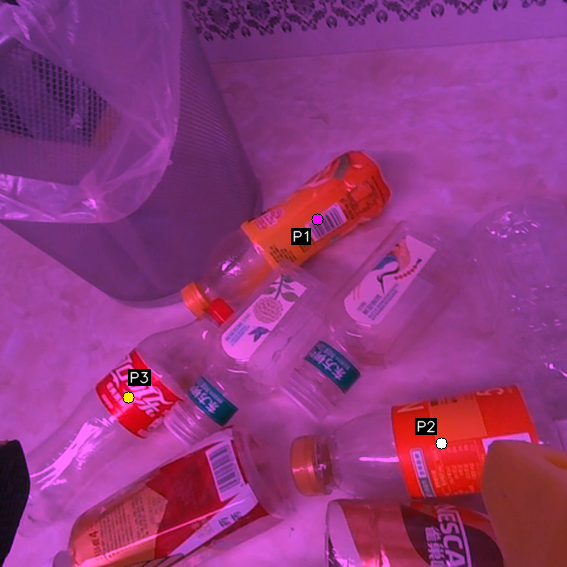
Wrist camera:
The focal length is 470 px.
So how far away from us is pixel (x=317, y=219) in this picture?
39.3 centimetres or so.

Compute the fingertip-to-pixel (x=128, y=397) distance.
The fingertips are 29.0 centimetres from pixel (x=128, y=397).

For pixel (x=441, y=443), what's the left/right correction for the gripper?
Something like 11.0 centimetres right.

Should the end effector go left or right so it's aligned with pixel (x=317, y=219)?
Going by the photo, right.

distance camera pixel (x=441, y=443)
26.8 centimetres, roughly.

